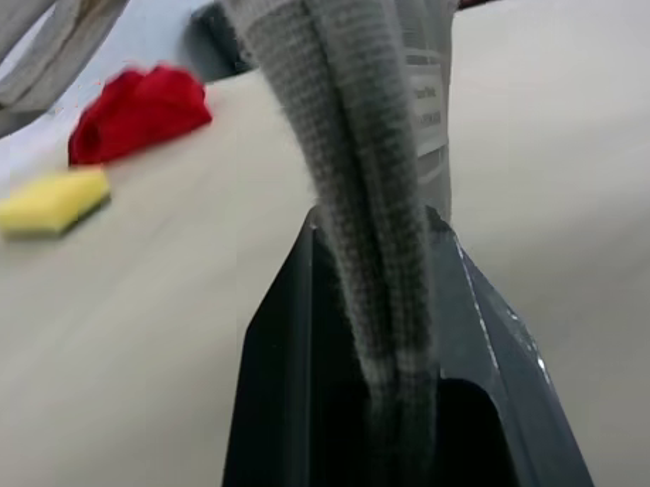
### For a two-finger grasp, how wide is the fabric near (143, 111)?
0.092 metres

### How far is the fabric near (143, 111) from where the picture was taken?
0.645 metres

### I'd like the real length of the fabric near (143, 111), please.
0.158 metres

